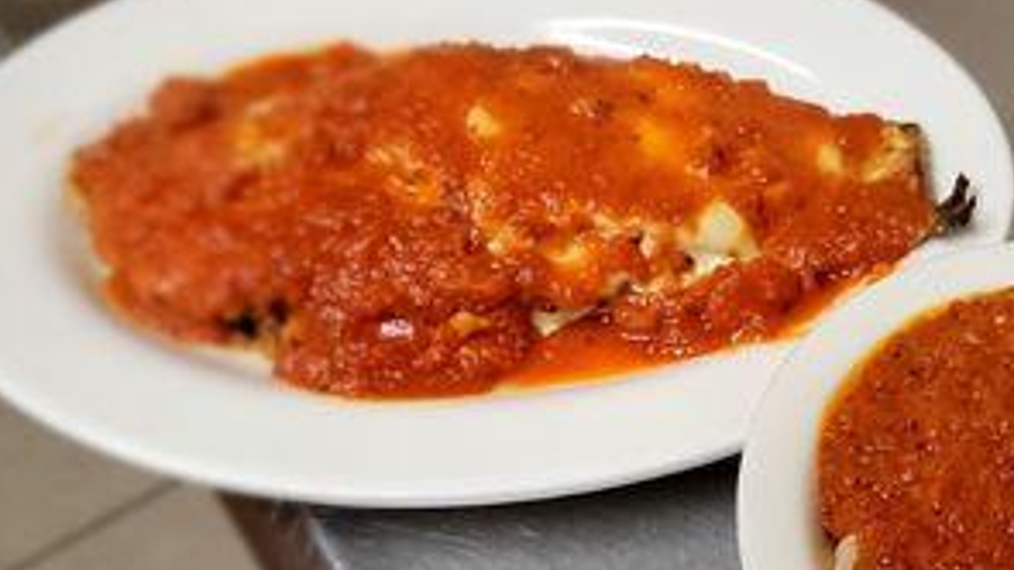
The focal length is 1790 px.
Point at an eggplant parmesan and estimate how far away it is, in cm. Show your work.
Pixel: (493, 211)
Edge pixels: (87, 218), (967, 204)
Size in the image = sqrt((967 - 87)^2 + (218 - 204)^2) = 880 px
Actual size: about 25.2 cm
Distance = focal length * actual size / size in the image = 1790 * 25.2 / 880 = 51.3 cm
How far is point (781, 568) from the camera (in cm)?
40.1
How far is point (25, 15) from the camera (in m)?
0.612
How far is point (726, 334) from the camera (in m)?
0.495
